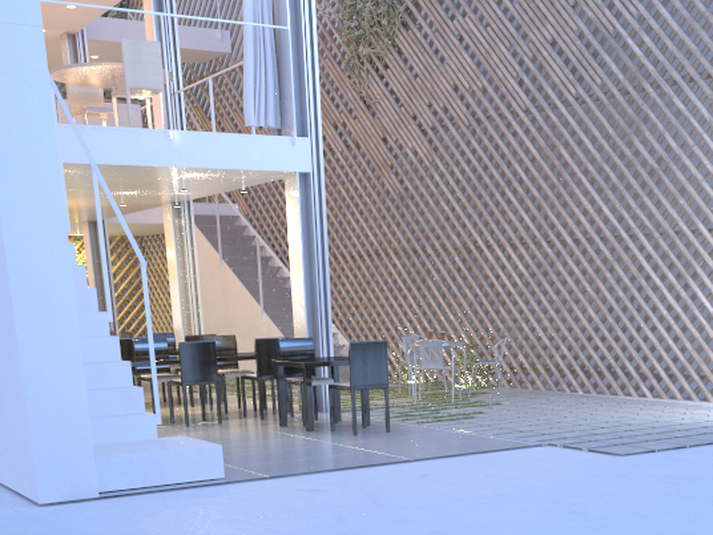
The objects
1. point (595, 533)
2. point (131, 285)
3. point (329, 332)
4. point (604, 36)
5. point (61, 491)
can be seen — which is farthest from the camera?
point (131, 285)

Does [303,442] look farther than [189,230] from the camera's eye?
No

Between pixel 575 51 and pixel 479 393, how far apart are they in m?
2.00

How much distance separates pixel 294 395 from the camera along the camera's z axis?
724cm

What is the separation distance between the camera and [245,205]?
10110mm

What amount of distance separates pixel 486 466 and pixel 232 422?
2072 millimetres

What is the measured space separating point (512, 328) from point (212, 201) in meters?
4.02

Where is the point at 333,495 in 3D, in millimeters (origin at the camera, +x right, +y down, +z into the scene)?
(-83, 714, 3541)

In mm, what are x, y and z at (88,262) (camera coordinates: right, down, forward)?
(-2141, 13, 9456)

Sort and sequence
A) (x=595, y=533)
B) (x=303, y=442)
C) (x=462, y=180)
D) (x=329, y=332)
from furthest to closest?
(x=462, y=180) > (x=329, y=332) > (x=303, y=442) > (x=595, y=533)

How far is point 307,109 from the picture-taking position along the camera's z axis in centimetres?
620

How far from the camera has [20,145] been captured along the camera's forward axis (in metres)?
3.60

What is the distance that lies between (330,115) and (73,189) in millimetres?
2714

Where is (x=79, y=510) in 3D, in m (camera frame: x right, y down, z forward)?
(-0.88, 0.74, 3.45)

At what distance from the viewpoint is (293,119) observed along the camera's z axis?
6.13m

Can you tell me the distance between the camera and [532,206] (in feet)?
23.9

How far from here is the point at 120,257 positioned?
12.4 m

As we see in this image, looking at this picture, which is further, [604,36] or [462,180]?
[462,180]

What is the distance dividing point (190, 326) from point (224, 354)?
1606 mm

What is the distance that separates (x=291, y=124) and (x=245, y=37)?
1.45ft

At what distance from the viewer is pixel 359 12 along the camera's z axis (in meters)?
8.59

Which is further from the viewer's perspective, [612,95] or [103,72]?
[612,95]

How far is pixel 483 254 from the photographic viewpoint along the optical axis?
9.82 meters
